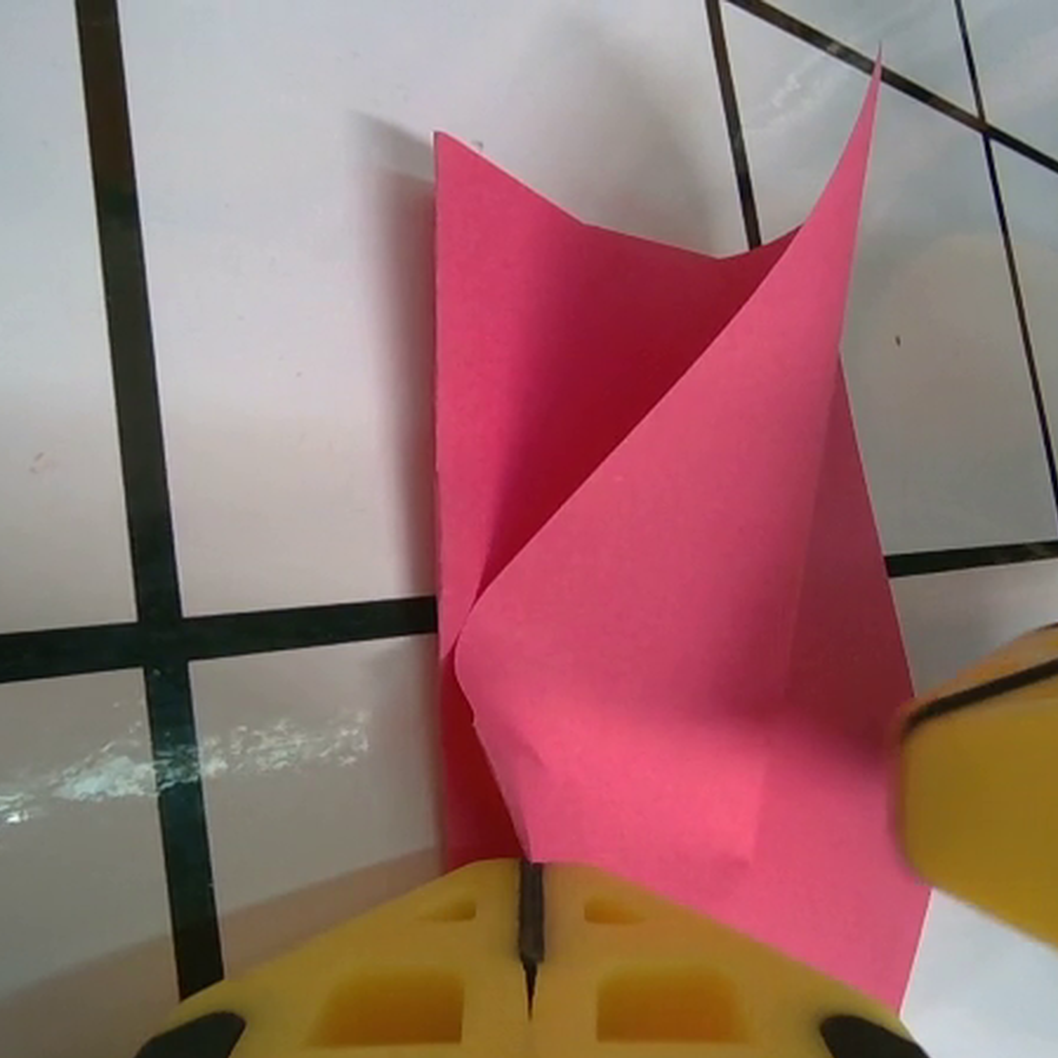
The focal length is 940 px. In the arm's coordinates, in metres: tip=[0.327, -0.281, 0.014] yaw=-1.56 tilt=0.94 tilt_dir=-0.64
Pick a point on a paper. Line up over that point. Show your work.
Paper: at (665, 592)
Going straight down, the gripper lands at: (490, 904)
Gap right in the image ≈ 0.018 m
Gap up in the image ≈ 0.035 m
Image right, in the arm's axes = (cos(yaw), sin(yaw)) = (cos(-1.56), sin(-1.56)) = (0.011, -1.000)
Image up, in the arm's axes = (-sin(yaw), cos(yaw)) = (1.000, 0.011)
Move = gap right × image right + gap up × image up = 0.018 × (0.011, -1.000) + 0.035 × (1.000, 0.011) = (0.035, -0.018) m
Target = tip + move = (0.327, -0.281) + (0.035, -0.018) = (0.362, -0.299) m
Distance to move = √(0.035² + (-0.018)²) = 0.039 m
Already lined up (within 0.02 m)? 0.039 ≥ 0.02, so no
